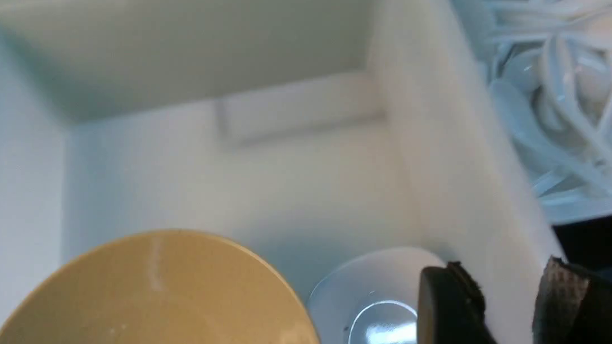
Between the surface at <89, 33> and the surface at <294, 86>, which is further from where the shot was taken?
surface at <294, 86>
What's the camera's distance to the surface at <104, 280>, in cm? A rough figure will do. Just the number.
35
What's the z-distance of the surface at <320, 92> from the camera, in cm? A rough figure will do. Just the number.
55
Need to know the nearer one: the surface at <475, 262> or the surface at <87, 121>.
surface at <475, 262>
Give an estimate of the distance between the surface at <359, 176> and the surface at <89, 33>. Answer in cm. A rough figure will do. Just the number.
28
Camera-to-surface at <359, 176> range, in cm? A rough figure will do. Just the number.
50
